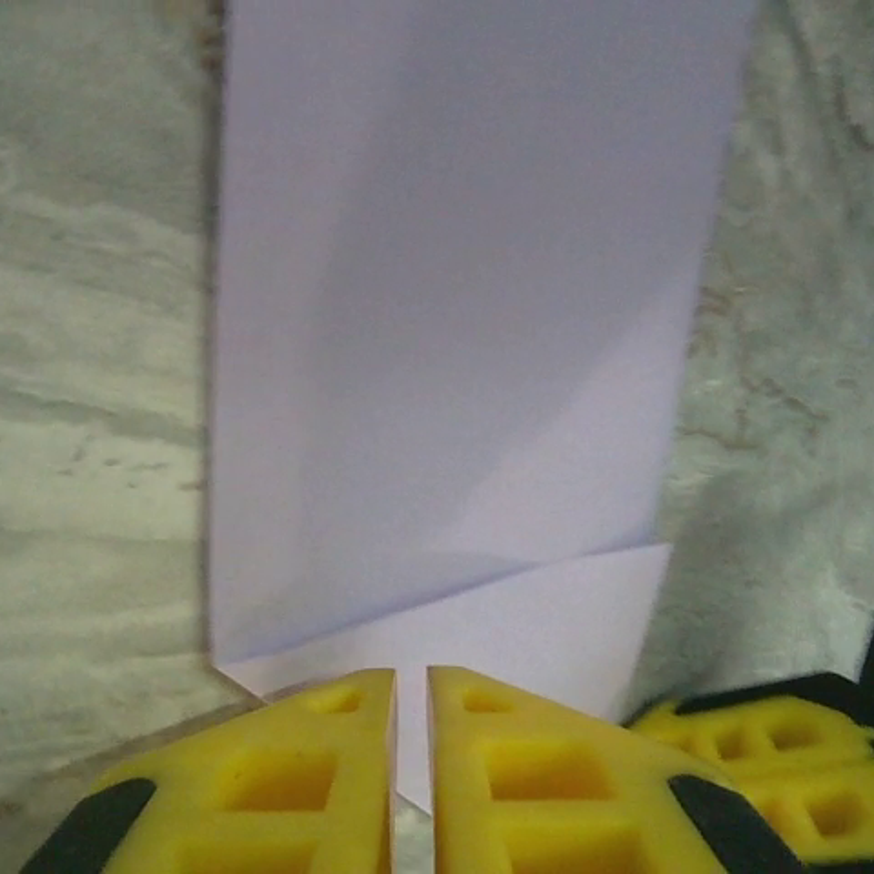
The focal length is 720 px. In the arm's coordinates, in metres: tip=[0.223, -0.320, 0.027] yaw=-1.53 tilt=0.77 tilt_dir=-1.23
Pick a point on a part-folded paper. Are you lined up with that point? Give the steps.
Part-folded paper: pixel (443, 328)
Where the gripper would land if it went straight down: (345, 666)
Offset right in the image ≈ 0.018 m
Offset up in the image ≈ 0.047 m
Image right, in the arm's axes = (cos(yaw), sin(yaw)) = (cos(-1.53), sin(-1.53)) = (0.041, -0.999)
Image up, in the arm's axes = (-sin(yaw), cos(yaw)) = (0.999, 0.041)
Move = offset right × image right + offset up × image up = 0.018 × (0.041, -0.999) + 0.047 × (0.999, 0.041) = (0.048, -0.016) m
Goal = tip + move = (0.223, -0.320) + (0.048, -0.016) = (0.271, -0.336) m
Distance to move = √(0.048² + (-0.016)²) = 0.051 m
Lined up (within 0.02 m)? 0.051 ≥ 0.02, so no
